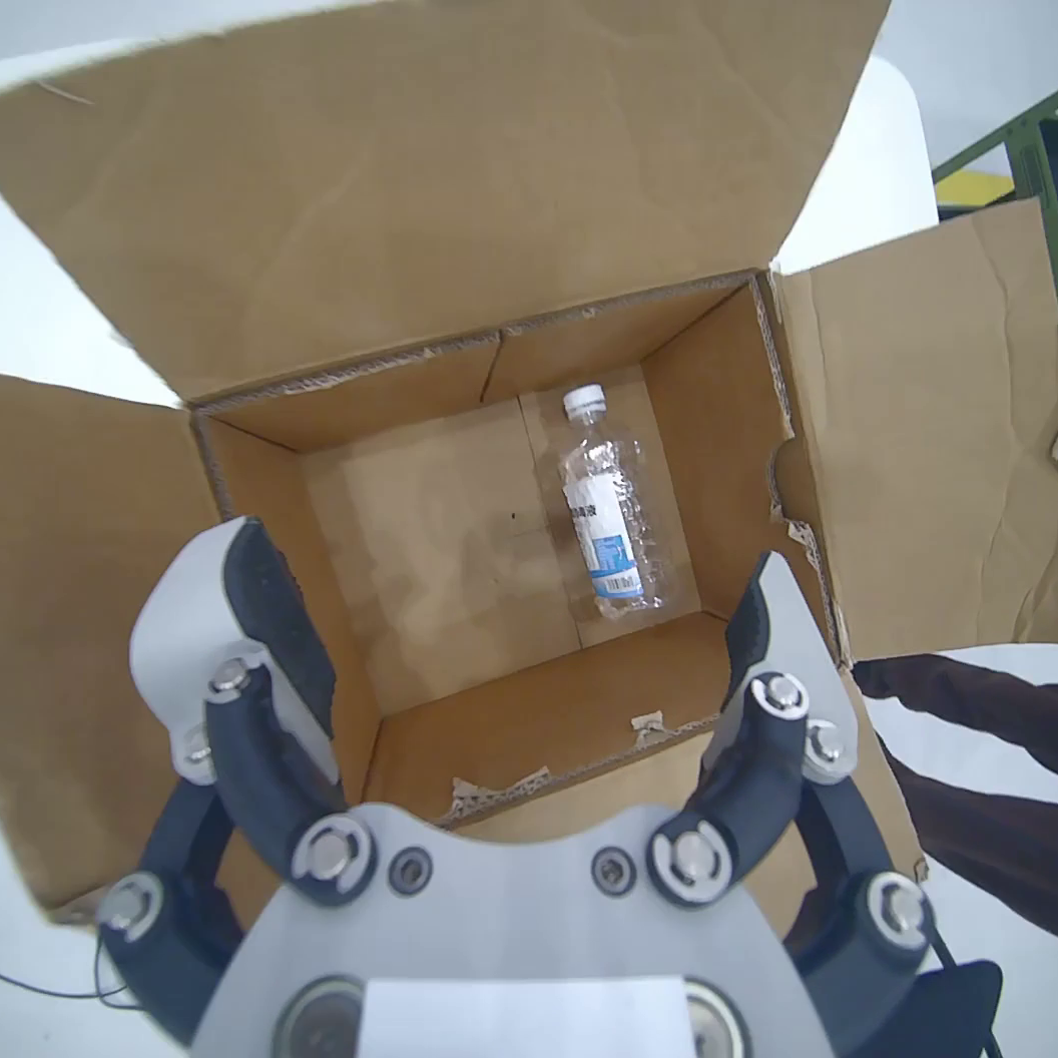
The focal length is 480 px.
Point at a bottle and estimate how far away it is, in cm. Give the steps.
Position in the image: (604, 464)
Opposite edges: (586, 386), (630, 611)
Apparent size = sqrt((630 - 586)^2 + (611 - 386)^2) = 229 px
Physical size ≈ 17.2 cm
Depth = focal length * physical size / apparent size = 480 * 17.2 / 229 = 36.1 cm
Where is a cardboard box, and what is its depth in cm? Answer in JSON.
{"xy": [369, 232], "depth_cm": 17.4}
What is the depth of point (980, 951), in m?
1.16
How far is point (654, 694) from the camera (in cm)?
30.4
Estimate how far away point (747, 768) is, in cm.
7.2
